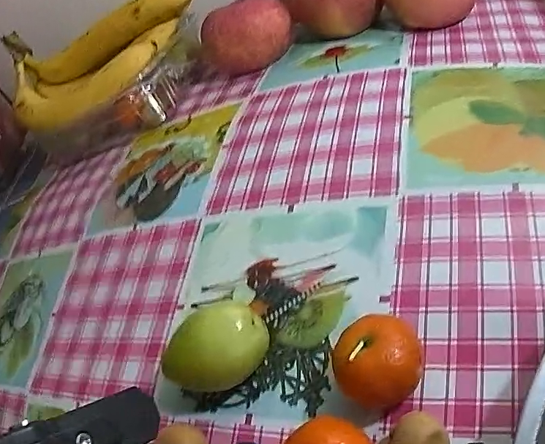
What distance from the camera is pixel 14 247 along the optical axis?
406mm

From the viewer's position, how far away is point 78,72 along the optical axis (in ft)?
1.368

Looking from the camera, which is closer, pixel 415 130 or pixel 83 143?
pixel 415 130

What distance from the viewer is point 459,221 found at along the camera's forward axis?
21.0 cm

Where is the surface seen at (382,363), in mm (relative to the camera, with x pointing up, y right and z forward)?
(-51, 40, 153)

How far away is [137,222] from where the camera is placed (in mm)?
320

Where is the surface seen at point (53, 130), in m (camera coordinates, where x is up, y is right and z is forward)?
(0.101, -0.217, 0.404)

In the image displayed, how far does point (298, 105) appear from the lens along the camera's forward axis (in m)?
0.323

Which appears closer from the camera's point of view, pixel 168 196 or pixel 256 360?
pixel 256 360

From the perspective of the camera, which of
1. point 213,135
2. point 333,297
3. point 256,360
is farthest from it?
point 213,135

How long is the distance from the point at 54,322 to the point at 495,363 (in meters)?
0.295

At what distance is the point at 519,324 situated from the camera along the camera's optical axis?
16.5 centimetres

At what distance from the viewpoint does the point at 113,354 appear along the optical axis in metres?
0.256

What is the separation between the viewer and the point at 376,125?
275 millimetres

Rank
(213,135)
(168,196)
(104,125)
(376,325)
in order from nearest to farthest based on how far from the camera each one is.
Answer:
(376,325), (168,196), (213,135), (104,125)

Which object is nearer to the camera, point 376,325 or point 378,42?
point 376,325

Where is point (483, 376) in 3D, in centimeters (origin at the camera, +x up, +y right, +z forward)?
(-6.1, 8.5, 16.0)

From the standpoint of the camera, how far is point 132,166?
14.70 inches

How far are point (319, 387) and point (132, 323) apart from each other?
0.132m

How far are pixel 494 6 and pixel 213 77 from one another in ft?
0.866

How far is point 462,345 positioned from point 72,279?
282 millimetres

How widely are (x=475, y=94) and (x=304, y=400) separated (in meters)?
0.213

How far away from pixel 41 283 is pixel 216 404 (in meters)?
0.223
